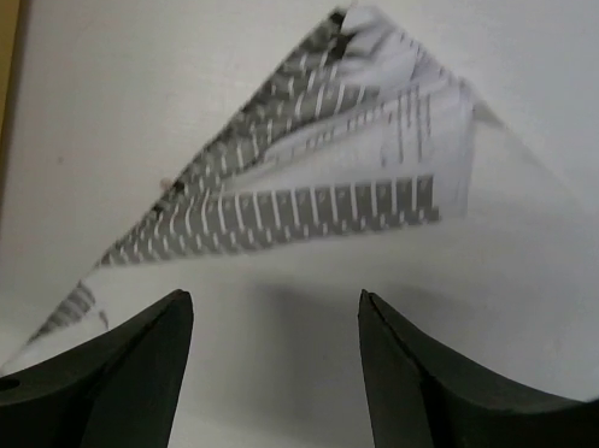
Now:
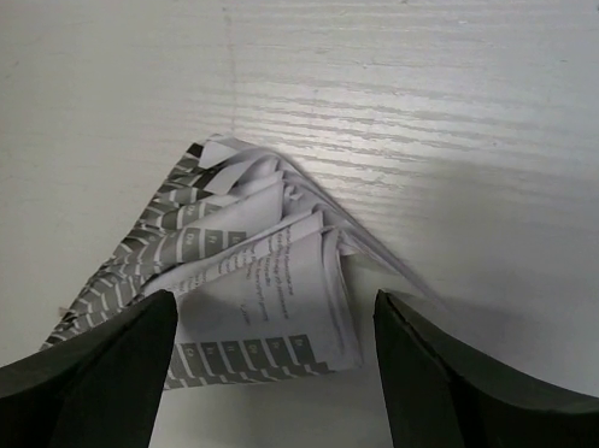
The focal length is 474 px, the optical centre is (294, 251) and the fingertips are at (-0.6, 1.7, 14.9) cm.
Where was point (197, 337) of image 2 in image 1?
[333, 180]
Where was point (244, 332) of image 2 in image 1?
[378, 174]
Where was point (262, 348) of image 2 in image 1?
[390, 191]
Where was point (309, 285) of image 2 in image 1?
[446, 127]
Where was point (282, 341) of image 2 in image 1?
[410, 183]
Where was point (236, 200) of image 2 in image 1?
[373, 62]
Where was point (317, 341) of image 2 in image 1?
[440, 183]
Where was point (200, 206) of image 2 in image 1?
[332, 71]
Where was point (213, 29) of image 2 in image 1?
out of view
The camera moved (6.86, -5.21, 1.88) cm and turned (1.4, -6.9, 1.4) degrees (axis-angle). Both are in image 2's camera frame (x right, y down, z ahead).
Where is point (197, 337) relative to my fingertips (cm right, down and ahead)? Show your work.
Match in image 1: (333, 180)
Lens distortion: small
Corrected for the turn = (333, 180) rotated by (-1.4, 6.9, -1.4) degrees = (389, 189)
Parallax in x = 389 − 197 = 192 px
Pixels from centre = 389 − 294 = 95 px
Depth = (focal length × move right − pixels from centre × move ahead) ÷ parallax = (474 × 6.86 − 95 × 1.88) ÷ 192 = (3251.64 − 178.6) ÷ 192 = 3073.04 ÷ 192 = 16.0 cm
Right of the camera = (x − centre x) × depth ÷ focal length = (197 − 294) × 16.0 ÷ 474 = -3.3 cm
Down from the camera = (y − centre y) × depth ÷ focal length = (337 − 251) × 16.0 ÷ 474 = 2.9 cm
From the fingertips = (right, down, depth) − fingertips = (-3.3, 2.9, 16.0) − (-0.6, 1.7, 14.9) = (-2.7, 1.2, 1.1) cm
Between the fingers? maybe
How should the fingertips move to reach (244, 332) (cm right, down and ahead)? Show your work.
Match in image 1: (378, 174)
Lens distortion: small
Corrected for the turn = (378, 174) rotated by (-1.4, 6.9, -1.4) degrees = (436, 181)
Parallax in x = 436 − 244 = 192 px
Pixels from centre = 436 − 294 = 142 px
Depth = (focal length × move right − pixels from centre × move ahead) ÷ parallax = (474 × 6.86 − 142 × 1.88) ÷ 192 = (3251.64 − 266.96) ÷ 192 = 2984.68 ÷ 192 = 15.5 cm
Right of the camera = (x − centre x) × depth ÷ focal length = (244 − 294) × 15.5 ÷ 474 = -1.6 cm
Down from the camera = (y − centre y) × depth ÷ focal length = (332 − 251) × 15.5 ÷ 474 = 2.6 cm
From the fingertips = (right, down, depth) − fingertips = (-1.6, 2.6, 15.5) − (-0.6, 1.7, 14.9) = (-1.0, 0.9, 0.6) cm
Between the fingers? maybe
